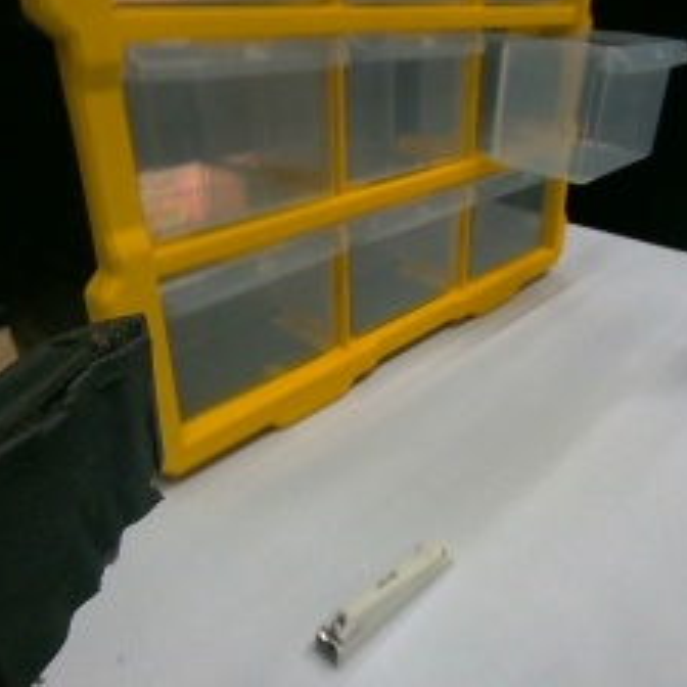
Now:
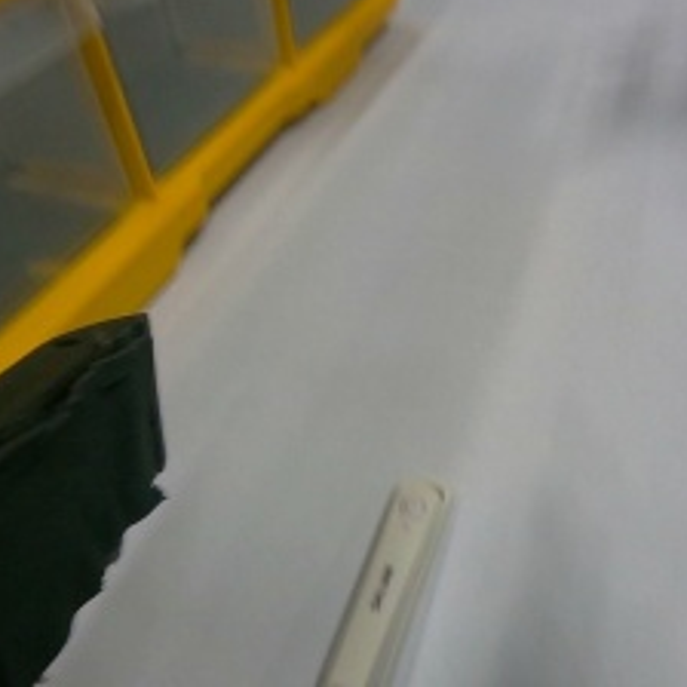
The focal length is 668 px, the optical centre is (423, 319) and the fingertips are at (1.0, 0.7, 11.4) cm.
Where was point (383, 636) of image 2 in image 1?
[376, 600]
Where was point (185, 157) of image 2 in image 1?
[373, 329]
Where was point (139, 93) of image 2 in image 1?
[360, 286]
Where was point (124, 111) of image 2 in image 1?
[345, 294]
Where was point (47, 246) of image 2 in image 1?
[279, 358]
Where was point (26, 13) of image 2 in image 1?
[314, 238]
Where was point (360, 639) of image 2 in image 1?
[363, 596]
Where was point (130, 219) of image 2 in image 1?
[327, 355]
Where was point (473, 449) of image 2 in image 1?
[478, 539]
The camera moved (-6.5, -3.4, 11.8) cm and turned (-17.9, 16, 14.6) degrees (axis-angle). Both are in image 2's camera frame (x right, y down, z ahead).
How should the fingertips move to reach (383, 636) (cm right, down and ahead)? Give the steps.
In image 1: (376, 600)
Lens distortion: small
Without the rotation = (376, 600) rotated by (17.9, -16, -14.6) degrees = (238, 410)
Disparity in y = 410 − 636 = -226 px
Pixels from centre = 410 − 319 = 91 px
Depth = (focal length × move down − pixels from centre × move ahead) / disparity = (668 × (-3.4) − 91 × 11.8) / (-226) = (-2271.2 − 1073.8) / (-226) = -3345 / (-226) = 14.8 cm
Right of the camera = (x − centre x) × depth / focal length = (383 − 423) × 14.8 / 668 = -0.9 cm
Down from the camera = (y − centre y) × depth / focal length = (636 − 319) × 14.8 / 668 = 7.0 cm
Offset = (right, down, depth) − fingertips = (-0.9, 7.0, 14.8) − (1.0, 0.7, 11.4) = (-1.9, 6.3, 3.4) cm
Between the fingers? no
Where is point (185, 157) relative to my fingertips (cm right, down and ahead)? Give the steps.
In image 1: (373, 329)
Lens distortion: small
Without the rotation = (373, 329) rotated by (17.9, -16, -14.6) degrees = (146, 149)
Disparity in x = 146 − 185 = -39 px
Pixels from centre = 146 − 423 = -277 px
Depth = (focal length × move right − pixels from centre × move ahead) / disparity = (668 × (-6.5) − (-277) × 11.8) / (-39) = (-4342 − (-3268.6)) / (-39) = -1073.4 / (-39) = 27.5 cm
Right of the camera = (x − centre x) × depth / focal length = (185 − 423) × 27.5 / 668 = -9.8 cm
Down from the camera = (y − centre y) × depth / focal length = (157 − 319) × 27.5 / 668 = -6.7 cm
Offset = (right, down, depth) − fingertips = (-9.8, -6.7, 27.5) − (1.0, 0.7, 11.4) = (-10.8, -7.4, 16.1) cm
Between the fingers? no
